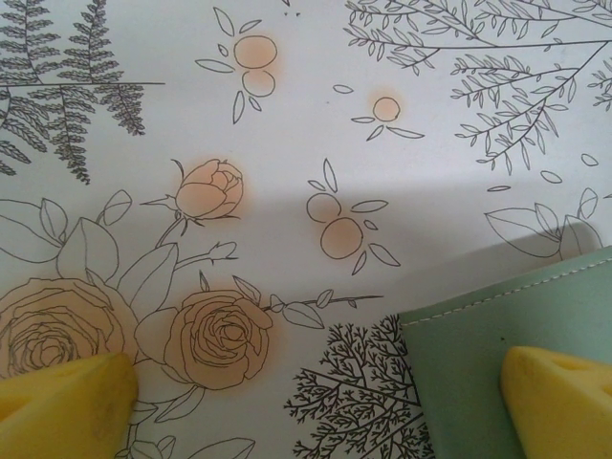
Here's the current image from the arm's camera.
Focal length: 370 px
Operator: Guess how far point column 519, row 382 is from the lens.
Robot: 0.085 metres.
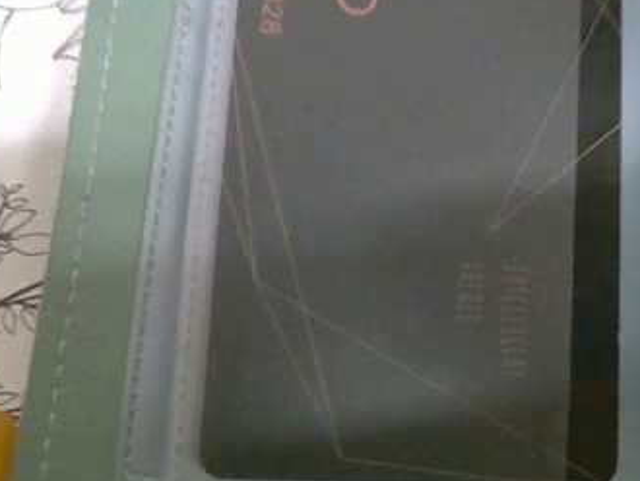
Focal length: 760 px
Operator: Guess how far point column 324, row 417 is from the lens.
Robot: 0.098 metres.
